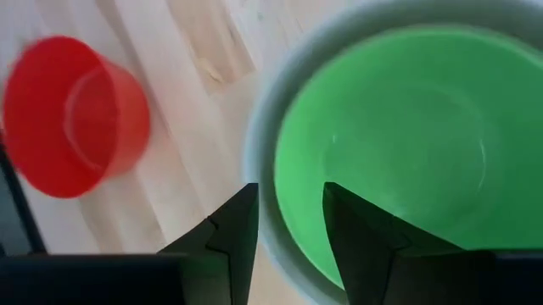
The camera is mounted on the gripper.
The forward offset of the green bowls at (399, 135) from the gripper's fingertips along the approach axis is 52 mm.
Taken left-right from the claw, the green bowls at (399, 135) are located 61 mm right.
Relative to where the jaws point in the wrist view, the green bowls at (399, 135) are 10 mm up.
